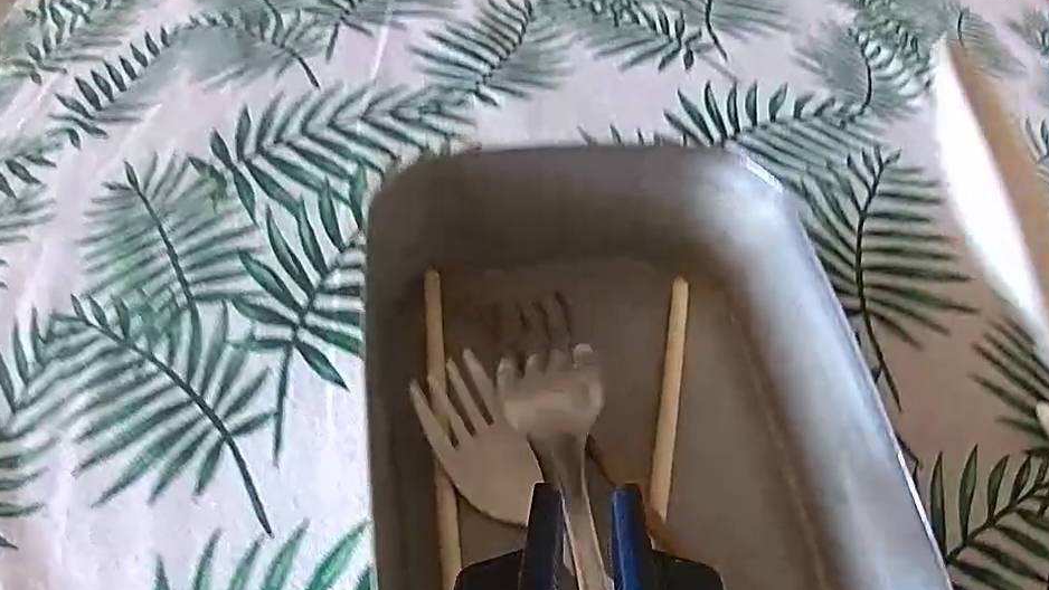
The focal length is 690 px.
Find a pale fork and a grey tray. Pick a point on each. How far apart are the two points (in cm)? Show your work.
Pale fork: at (480, 449), depth ≈ 18.5 cm
Grey tray: at (791, 494), depth ≈ 19.8 cm
Difference across the image ≈ 9.2 cm
Depth difference = 19.8 - 18.5 = 1.3 cm
Distance = √(difference across the image² + depth difference²) = √(9.2² + 1.3²) = 9.3 cm
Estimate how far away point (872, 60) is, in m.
0.369
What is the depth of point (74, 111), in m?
0.266
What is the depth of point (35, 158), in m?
0.246
